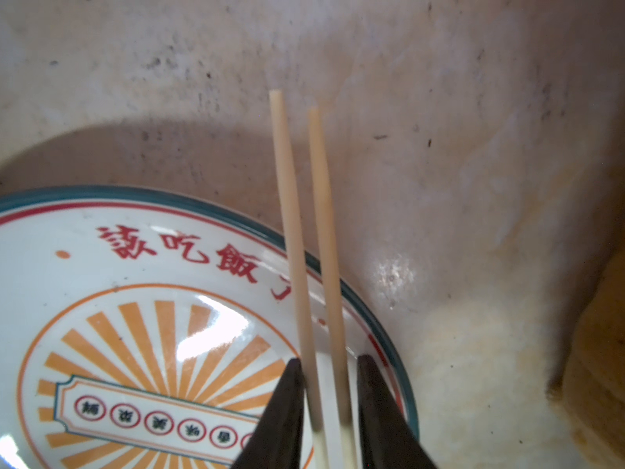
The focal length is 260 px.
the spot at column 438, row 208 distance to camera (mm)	104
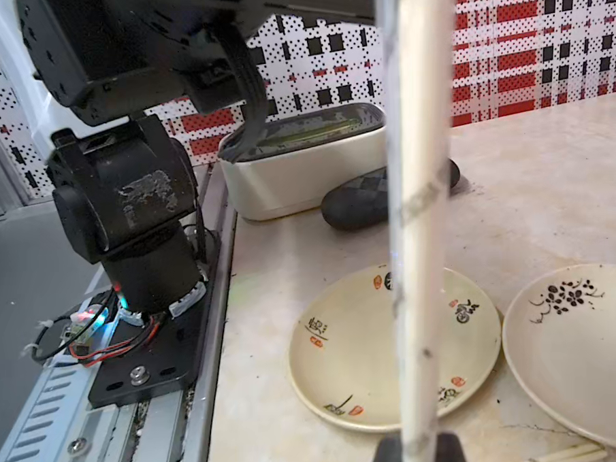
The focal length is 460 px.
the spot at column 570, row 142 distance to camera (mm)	543
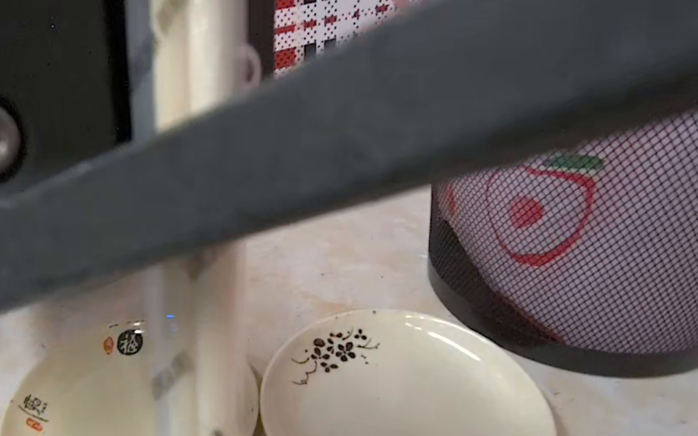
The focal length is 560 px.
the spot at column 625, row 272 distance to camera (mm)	351
